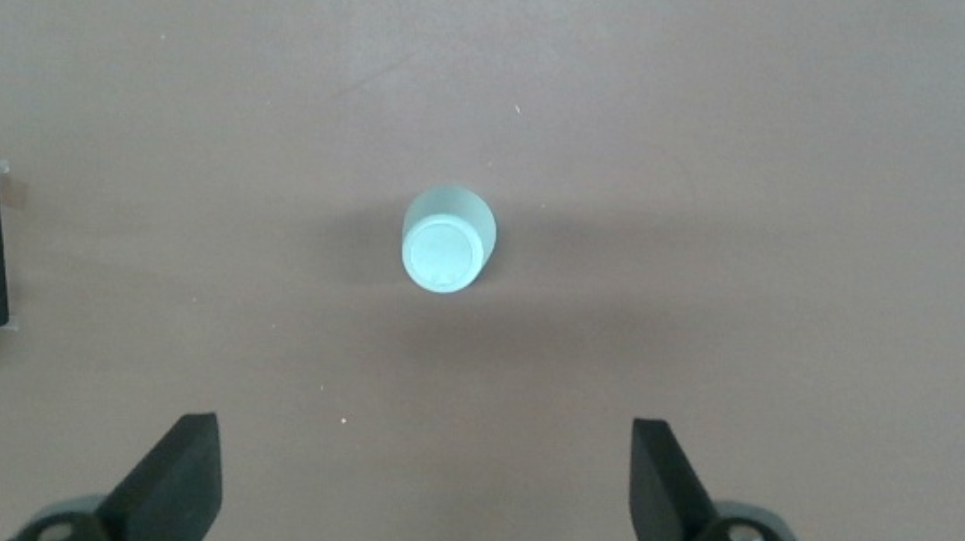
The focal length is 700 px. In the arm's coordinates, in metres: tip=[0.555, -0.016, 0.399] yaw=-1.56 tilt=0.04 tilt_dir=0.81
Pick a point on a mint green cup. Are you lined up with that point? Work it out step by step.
Mint green cup: at (448, 244)
Going straight down, the gripper lands at: (471, 226)
Gap right in the picture ≈ -0.016 m
Gap up in the picture ≈ -0.011 m
Picture right, in the arm's axes = (cos(yaw), sin(yaw)) = (cos(-1.56), sin(-1.56)) = (0.011, -1.000)
Picture up, in the arm's axes = (-sin(yaw), cos(yaw)) = (1.000, 0.011)
Move = gap right × picture right + gap up × picture up = -0.016 × (0.011, -1.000) + (-0.011) × (1.000, 0.011) = (-0.011, 0.016) m
New position = tip + move = (0.555, -0.016) + (-0.011, 0.016) = (0.544, 0.000) m
Distance to move = √((-0.011)² + 0.016²) = 0.019 m
Lined up (within 0.02 m)? 0.019 < 0.02, so yes
